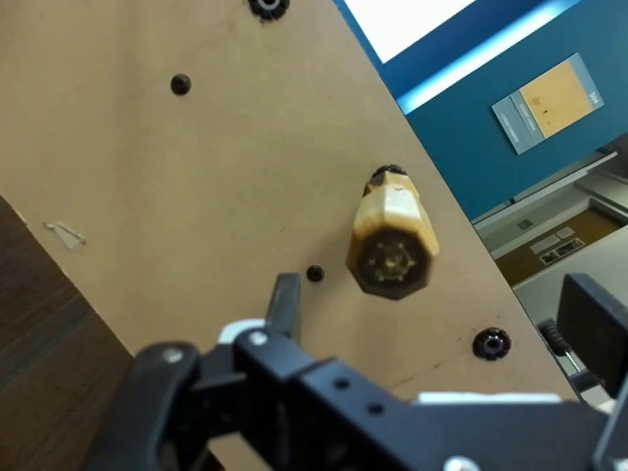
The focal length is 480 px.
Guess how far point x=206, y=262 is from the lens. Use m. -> 0.374 m
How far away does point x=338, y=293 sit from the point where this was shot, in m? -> 0.364 m
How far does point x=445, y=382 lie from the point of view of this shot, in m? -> 0.373 m
